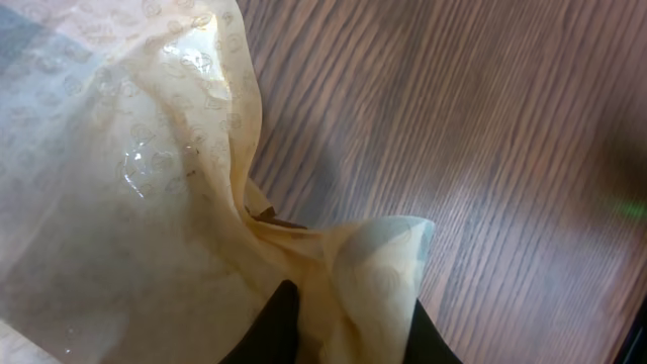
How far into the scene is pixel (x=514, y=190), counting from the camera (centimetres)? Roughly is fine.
Around 22 cm
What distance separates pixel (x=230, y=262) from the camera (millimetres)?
Around 178 mm
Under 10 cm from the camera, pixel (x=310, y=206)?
No
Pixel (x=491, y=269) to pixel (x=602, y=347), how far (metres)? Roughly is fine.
Around 0.15 m
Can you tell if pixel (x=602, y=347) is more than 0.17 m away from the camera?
Yes
